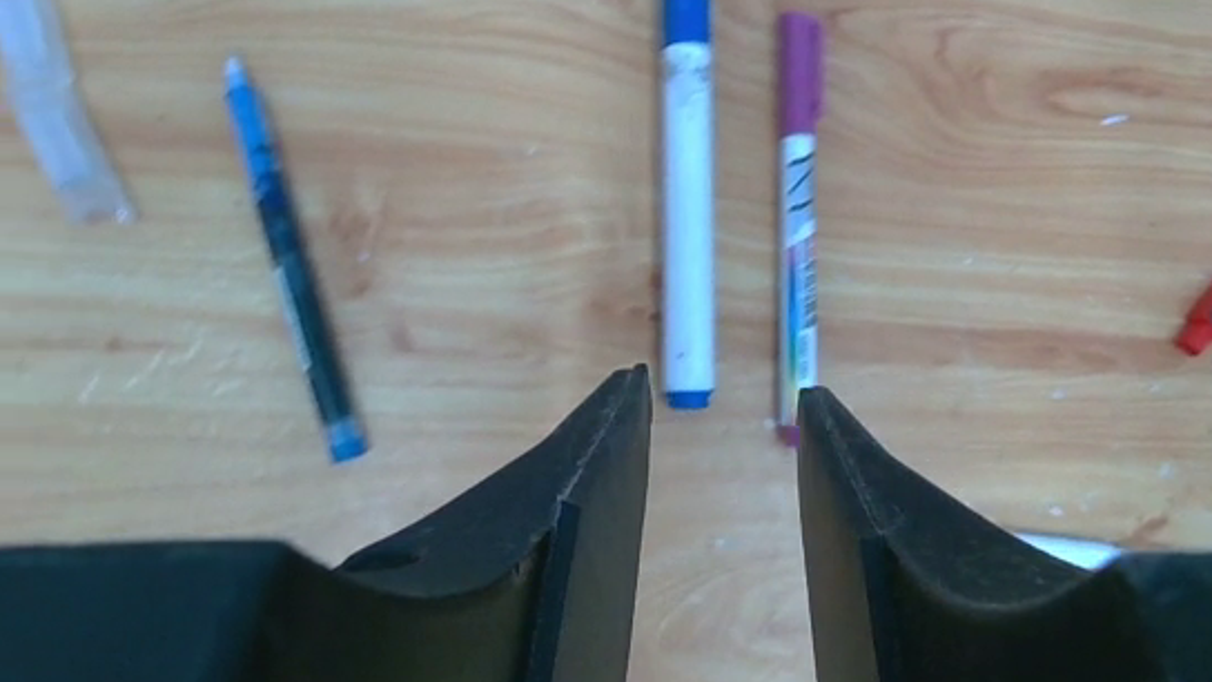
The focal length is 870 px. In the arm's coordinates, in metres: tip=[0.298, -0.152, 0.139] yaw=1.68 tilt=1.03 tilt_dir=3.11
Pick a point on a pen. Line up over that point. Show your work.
Pen: at (297, 284)
Spot straight below the gripper: (633, 406)
Gap right in the picture ≈ -0.098 m
Gap up in the picture ≈ 0.032 m
Picture right, in the arm's axes = (cos(yaw), sin(yaw)) = (cos(1.68), sin(1.68)) = (-0.109, 0.994)
Picture up, in the arm's axes = (-sin(yaw), cos(yaw)) = (-0.994, -0.109)
Move = gap right × picture right + gap up × picture up = -0.098 × (-0.109, 0.994) + 0.032 × (-0.994, -0.109) = (-0.021, -0.101) m
Target = tip + move = (0.298, -0.152) + (-0.021, -0.101) = (0.277, -0.253) m
Distance to move = √((-0.021)² + (-0.101)²) = 0.103 m
Lined up before the move (within 0.02 m)? 0.103 ≥ 0.02, so no
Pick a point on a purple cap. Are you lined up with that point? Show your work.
Purple cap: at (803, 39)
Spot straight below the gripper: (633, 406)
Gap right in the picture ≈ 0.049 m
Gap up in the picture ≈ 0.118 m
Picture right, in the arm's axes = (cos(yaw), sin(yaw)) = (cos(1.68), sin(1.68)) = (-0.109, 0.994)
Picture up, in the arm's axes = (-sin(yaw), cos(yaw)) = (-0.994, -0.109)
Move = gap right × picture right + gap up × picture up = 0.049 × (-0.109, 0.994) + 0.118 × (-0.994, -0.109) = (-0.123, 0.036) m
Target = tip + move = (0.298, -0.152) + (-0.123, 0.036) = (0.175, -0.116) m
Distance to move = √((-0.123)² + 0.036²) = 0.128 m
Lined up (within 0.02 m)? 0.128 ≥ 0.02, so no
